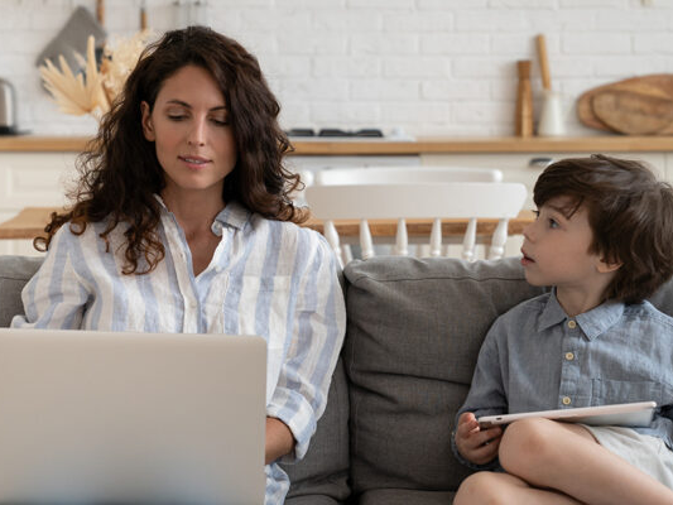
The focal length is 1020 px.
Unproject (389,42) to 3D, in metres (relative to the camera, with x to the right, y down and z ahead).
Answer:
(0.23, -0.93, 4.48)

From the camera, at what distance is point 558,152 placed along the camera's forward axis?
3.95m

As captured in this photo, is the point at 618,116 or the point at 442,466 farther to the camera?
the point at 618,116

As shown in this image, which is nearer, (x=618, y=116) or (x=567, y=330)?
(x=567, y=330)

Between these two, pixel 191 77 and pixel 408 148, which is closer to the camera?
pixel 191 77

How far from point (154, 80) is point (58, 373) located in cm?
67

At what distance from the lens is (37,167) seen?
4029mm

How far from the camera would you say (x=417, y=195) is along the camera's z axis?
2.45m

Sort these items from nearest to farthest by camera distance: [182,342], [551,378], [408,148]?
1. [182,342]
2. [551,378]
3. [408,148]

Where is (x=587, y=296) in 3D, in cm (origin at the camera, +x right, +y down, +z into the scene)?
(42, 7, 170)

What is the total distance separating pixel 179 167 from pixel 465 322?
560 millimetres

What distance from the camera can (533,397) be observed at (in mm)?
1649

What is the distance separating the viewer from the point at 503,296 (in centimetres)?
180

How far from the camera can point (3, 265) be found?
72.5 inches

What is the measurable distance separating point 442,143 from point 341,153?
392 mm

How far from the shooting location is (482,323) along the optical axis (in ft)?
5.84

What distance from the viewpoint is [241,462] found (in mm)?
1264

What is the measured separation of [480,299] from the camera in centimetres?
180

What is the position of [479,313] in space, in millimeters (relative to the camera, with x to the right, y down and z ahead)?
(252, 108, 1785)

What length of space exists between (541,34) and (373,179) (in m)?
1.78

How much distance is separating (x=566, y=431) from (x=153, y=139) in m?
0.86

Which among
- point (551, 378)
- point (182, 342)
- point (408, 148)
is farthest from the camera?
point (408, 148)

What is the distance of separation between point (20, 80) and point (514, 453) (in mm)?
3569
